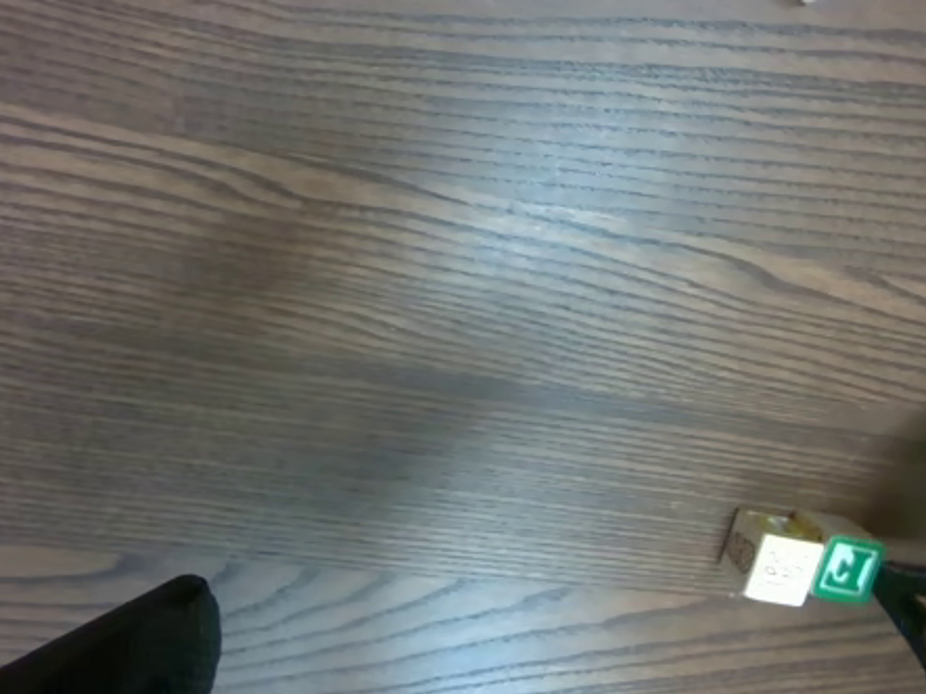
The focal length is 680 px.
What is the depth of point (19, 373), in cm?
24.4
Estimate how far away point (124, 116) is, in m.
0.234
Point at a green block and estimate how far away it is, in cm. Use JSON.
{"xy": [849, 565], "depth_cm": 30.0}
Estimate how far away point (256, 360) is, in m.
0.260
